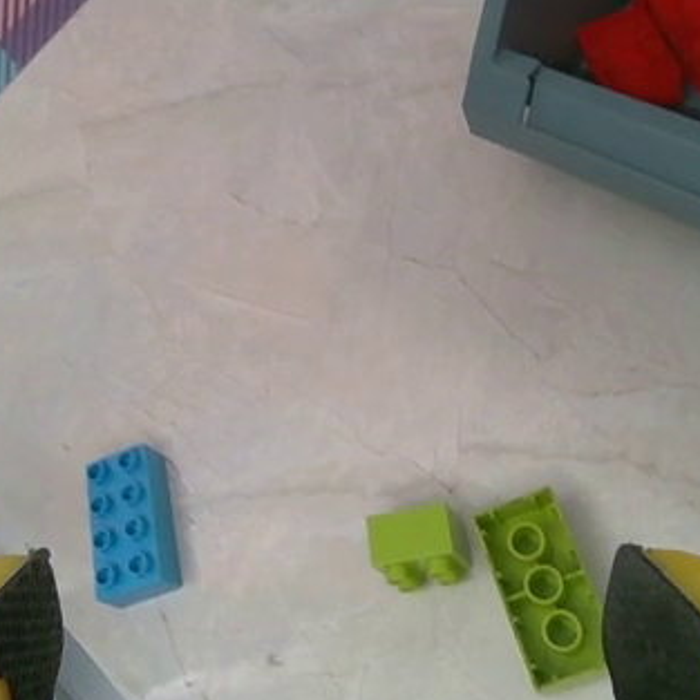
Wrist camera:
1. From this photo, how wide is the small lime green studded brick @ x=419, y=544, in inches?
Something like 1.4 in.
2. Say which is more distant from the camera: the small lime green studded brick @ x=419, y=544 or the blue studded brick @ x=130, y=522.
That's the blue studded brick.
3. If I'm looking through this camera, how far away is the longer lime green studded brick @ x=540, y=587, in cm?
Depth: 31.2 cm.
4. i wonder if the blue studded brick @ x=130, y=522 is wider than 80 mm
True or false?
false
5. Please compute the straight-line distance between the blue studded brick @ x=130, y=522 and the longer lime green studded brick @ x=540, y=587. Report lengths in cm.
Estimated: 17.5 cm.
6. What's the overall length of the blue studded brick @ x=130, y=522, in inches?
2.6 in or so.
